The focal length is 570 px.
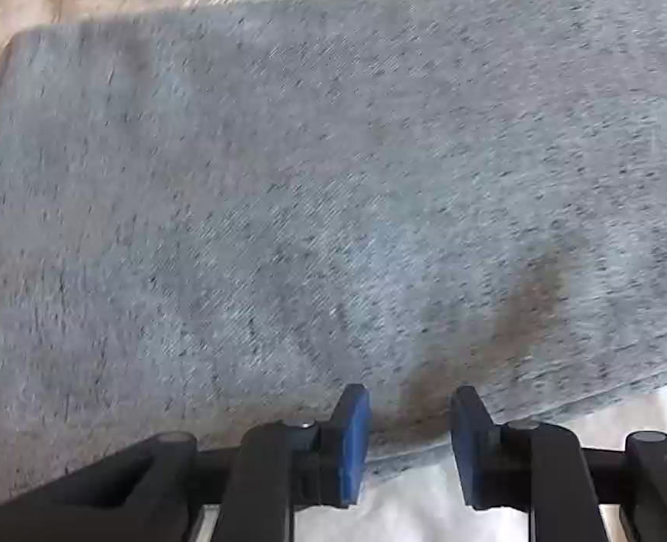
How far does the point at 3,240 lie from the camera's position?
0.207m

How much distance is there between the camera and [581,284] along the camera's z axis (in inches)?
6.59

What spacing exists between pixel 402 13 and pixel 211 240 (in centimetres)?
12.6

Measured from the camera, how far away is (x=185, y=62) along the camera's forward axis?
0.765 ft

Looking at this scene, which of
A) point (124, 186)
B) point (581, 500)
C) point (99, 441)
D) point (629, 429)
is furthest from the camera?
point (124, 186)

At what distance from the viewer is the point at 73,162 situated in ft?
0.709

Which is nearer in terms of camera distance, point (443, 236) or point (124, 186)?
point (443, 236)

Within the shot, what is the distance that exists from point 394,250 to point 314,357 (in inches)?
1.64

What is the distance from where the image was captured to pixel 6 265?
0.202 meters

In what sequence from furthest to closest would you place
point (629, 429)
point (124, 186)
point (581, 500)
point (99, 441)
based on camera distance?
1. point (124, 186)
2. point (99, 441)
3. point (629, 429)
4. point (581, 500)

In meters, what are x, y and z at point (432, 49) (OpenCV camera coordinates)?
(0.038, -0.089, 0.215)

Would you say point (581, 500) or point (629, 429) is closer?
point (581, 500)

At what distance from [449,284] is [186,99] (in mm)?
132

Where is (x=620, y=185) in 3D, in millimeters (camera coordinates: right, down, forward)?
(94, -29, 171)

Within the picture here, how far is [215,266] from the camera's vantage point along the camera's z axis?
0.615 feet

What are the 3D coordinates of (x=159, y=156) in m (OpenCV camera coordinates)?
(-0.068, -0.044, 0.211)

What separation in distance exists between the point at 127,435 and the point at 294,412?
0.058 meters

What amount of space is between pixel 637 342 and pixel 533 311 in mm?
35

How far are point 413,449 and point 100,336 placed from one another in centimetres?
11.1

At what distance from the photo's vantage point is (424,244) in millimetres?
178

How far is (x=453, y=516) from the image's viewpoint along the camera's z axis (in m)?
0.155

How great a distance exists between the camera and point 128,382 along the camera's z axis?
0.591 feet
